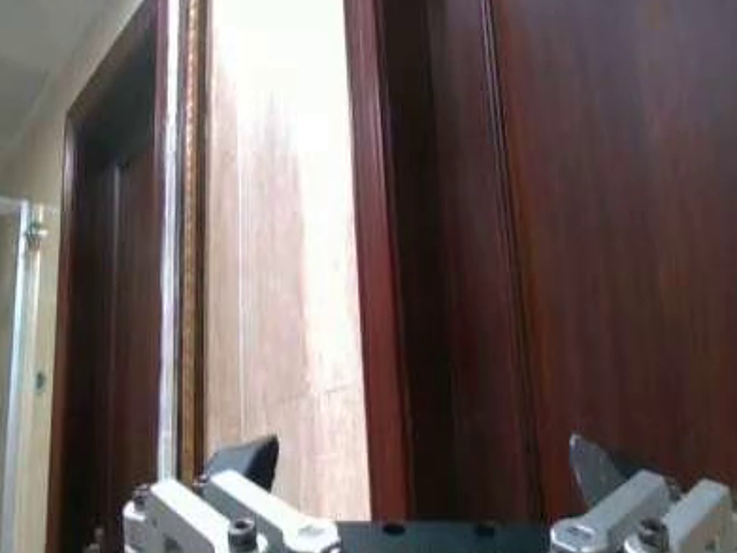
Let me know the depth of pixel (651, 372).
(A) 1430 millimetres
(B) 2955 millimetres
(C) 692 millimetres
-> (C)
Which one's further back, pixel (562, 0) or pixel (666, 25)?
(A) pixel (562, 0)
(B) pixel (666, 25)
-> (A)
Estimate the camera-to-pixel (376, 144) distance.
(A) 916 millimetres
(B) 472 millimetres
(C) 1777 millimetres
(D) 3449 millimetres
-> (A)
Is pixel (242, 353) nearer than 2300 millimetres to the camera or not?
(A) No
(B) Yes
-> (B)
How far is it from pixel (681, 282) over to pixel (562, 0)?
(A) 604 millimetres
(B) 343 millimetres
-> (B)
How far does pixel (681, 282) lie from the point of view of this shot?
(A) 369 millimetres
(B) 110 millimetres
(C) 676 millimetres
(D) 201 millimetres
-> (C)
